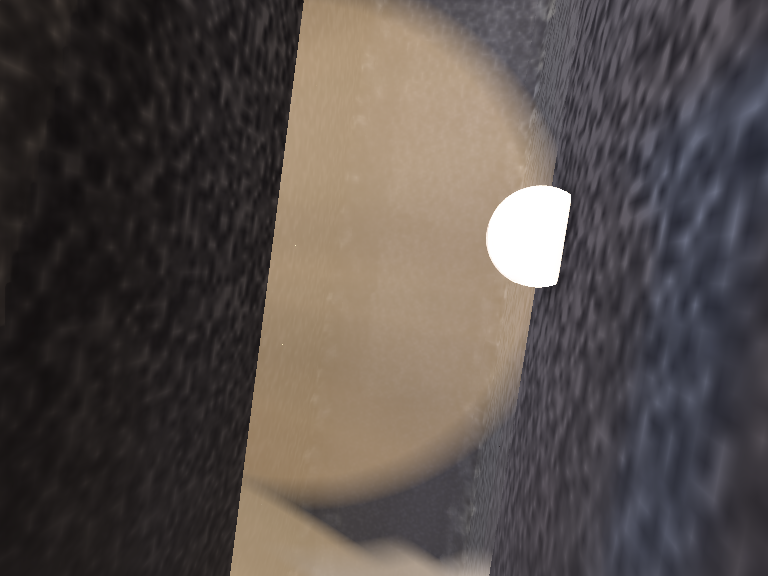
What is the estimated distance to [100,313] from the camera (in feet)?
0.50

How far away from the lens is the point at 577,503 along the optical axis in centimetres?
13.6

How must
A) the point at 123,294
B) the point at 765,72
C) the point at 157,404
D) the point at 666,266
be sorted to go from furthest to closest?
the point at 157,404 > the point at 123,294 > the point at 666,266 > the point at 765,72

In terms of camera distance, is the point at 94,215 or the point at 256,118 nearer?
the point at 94,215

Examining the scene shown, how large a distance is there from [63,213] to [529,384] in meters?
0.20

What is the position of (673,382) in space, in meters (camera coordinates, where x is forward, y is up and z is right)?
(0.090, -0.018, 0.054)

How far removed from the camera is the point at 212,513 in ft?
0.84

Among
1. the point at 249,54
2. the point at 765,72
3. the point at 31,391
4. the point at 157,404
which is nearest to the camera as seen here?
the point at 765,72

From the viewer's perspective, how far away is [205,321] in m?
0.22

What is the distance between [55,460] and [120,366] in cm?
3.4

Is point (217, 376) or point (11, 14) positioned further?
point (217, 376)

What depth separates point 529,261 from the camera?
20.8 cm

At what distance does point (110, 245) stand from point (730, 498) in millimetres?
164

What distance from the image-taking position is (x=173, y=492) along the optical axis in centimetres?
21.3

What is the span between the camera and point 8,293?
12.0 cm

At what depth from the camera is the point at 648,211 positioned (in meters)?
0.12

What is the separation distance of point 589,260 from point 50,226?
0.16 metres

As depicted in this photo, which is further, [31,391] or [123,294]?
[123,294]

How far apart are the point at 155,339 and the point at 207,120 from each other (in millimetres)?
89

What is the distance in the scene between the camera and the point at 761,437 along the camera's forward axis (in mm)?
64

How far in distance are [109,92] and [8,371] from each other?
0.269 feet

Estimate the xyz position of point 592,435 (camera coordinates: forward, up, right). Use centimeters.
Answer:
(13.2, -4.0, 5.7)

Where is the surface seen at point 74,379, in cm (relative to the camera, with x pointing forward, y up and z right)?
(14.5, -2.7, -9.3)
